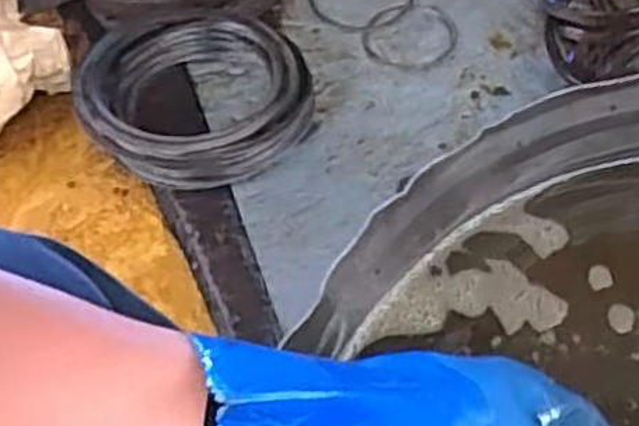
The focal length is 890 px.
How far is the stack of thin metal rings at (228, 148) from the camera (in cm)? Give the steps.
Edges: (74, 104), (315, 104)
True size ~ 24.8 cm
Size in the image = 315 - 74 = 241 px
Depth = focal length * true size / size in the image = 890 * 24.8 / 241 = 91.6 cm
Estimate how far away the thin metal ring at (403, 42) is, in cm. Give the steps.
Edges: (360, 37), (458, 37)
True size ~ 11.4 cm
Size in the image = 458 - 360 = 98 px
Depth = focal length * true size / size in the image = 890 * 11.4 / 98 = 103.5 cm
